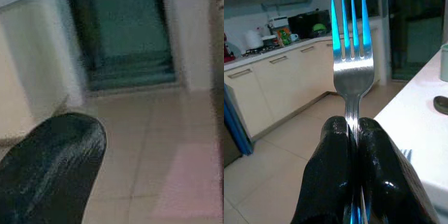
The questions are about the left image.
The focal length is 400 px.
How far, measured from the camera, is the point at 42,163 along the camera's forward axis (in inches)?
2.93

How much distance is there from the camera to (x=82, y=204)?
92 millimetres

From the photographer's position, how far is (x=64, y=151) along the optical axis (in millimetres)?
80

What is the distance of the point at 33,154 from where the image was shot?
77mm

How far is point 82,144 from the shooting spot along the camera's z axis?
0.088 meters

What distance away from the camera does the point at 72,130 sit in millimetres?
88
